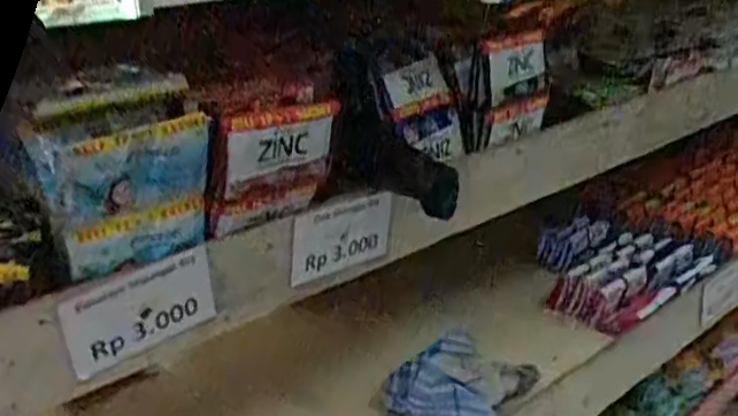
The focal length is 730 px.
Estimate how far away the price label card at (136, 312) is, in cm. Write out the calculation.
Edges: (66, 346), (210, 282)
Actual span ~ 10.3 cm
Apparent span = sqrt((210 - 66)**2 + (346 - 282)**2) = 158 px
Depth = focal length * actual span / apparent span = 730 * 10.3 / 158 = 47.6 cm
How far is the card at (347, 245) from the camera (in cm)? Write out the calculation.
Edges: (290, 285), (390, 193)
Actual span ~ 10.6 cm
Apparent span = sqrt((390 - 290)**2 + (285 - 193)**2) = 136 px
Depth = focal length * actual span / apparent span = 730 * 10.6 / 136 = 56.9 cm
